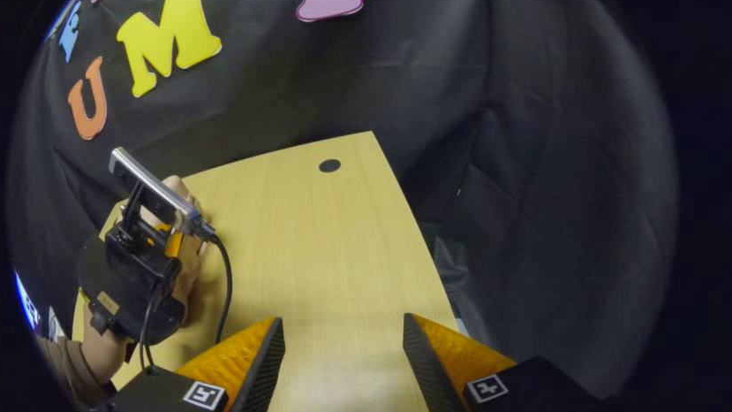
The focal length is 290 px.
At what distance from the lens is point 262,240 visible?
565 mm

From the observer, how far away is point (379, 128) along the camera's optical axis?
34.14 inches

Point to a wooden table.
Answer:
[313,253]

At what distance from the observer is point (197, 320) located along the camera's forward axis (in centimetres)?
41.7

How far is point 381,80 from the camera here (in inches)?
30.01

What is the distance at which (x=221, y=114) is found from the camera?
70.8cm

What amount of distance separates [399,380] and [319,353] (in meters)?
0.128

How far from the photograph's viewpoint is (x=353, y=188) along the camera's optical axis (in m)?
0.667

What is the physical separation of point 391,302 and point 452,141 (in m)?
0.710

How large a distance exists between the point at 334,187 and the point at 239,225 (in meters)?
0.240

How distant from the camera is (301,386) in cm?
33.0

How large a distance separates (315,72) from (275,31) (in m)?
0.173

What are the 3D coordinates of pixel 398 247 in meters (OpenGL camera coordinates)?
(0.062, -0.084, -0.530)

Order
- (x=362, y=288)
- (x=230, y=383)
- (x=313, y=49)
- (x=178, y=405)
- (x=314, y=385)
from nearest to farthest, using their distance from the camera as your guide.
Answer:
(x=178, y=405) < (x=230, y=383) < (x=314, y=385) < (x=362, y=288) < (x=313, y=49)

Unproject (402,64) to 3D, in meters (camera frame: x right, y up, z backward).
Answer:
(0.113, 0.459, -0.742)

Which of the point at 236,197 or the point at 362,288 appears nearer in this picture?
the point at 362,288

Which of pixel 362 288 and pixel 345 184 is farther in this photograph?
pixel 345 184

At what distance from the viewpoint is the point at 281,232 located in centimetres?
57.9

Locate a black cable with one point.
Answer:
(229, 279)

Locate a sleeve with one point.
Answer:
[71, 368]
